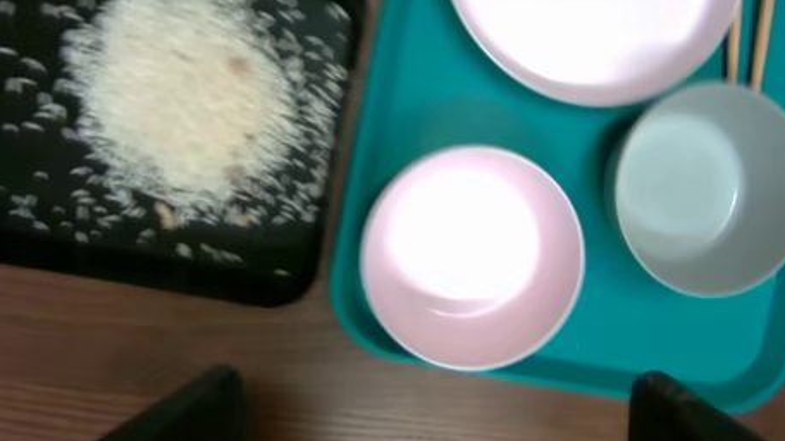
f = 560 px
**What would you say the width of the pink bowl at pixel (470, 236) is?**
12.0 cm

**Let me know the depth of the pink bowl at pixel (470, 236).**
33.9 cm

